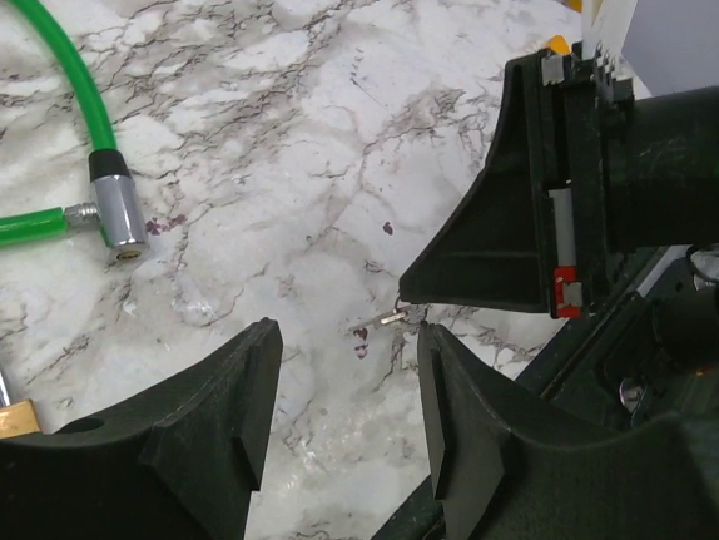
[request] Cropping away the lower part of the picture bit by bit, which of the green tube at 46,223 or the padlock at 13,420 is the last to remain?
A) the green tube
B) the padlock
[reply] A
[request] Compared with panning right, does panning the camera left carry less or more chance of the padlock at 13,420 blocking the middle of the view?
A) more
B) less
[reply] A
